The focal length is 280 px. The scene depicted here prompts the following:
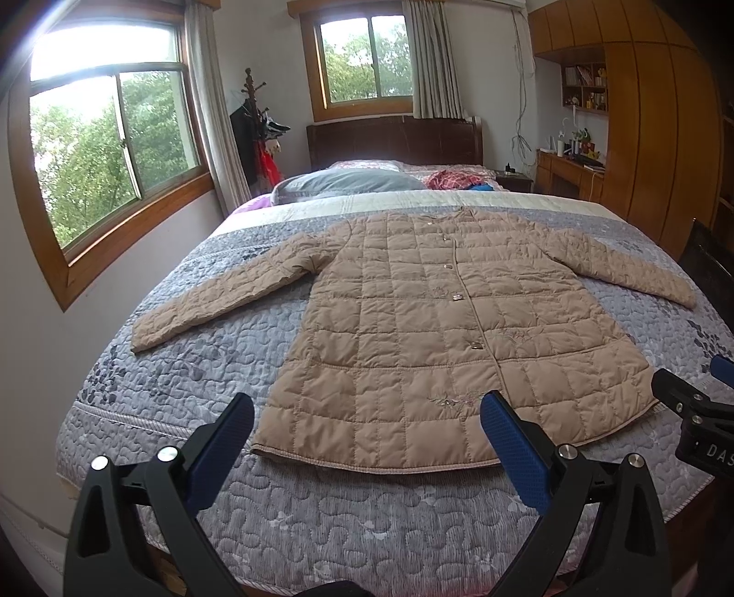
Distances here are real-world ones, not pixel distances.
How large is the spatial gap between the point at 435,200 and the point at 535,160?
8.791 ft

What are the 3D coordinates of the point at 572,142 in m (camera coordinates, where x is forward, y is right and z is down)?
(1.992, 2.229, -1.834)

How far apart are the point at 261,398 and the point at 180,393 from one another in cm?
12.7

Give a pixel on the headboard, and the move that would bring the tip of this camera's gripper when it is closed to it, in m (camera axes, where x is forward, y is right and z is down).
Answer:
(395, 140), offset (2.264, 0.289, -1.724)

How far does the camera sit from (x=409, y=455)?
0.732ft

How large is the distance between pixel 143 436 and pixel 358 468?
0.28m

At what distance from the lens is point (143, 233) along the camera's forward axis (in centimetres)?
109.2

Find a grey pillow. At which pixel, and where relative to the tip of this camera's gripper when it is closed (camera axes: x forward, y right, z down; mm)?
(349, 184), offset (979, -71, -578)

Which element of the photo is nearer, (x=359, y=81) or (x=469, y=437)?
(x=469, y=437)

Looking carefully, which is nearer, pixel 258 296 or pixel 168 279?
pixel 258 296

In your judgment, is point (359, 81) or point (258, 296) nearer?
point (258, 296)

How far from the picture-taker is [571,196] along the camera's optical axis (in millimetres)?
1932

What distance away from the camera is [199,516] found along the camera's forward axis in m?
0.18

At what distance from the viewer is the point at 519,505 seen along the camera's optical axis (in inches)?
6.92

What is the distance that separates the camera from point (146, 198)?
1132 mm

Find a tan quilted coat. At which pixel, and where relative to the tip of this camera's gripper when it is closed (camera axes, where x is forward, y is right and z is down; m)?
[441,331], offset (0.204, 0.092, -0.011)

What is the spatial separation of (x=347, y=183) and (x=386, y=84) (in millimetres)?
2057

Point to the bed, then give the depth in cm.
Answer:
(321, 519), 19.1 cm

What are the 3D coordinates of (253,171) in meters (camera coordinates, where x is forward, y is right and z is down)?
(2.056, -0.965, -1.200)

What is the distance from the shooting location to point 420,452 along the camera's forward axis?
22.3 centimetres

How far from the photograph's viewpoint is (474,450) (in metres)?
0.21
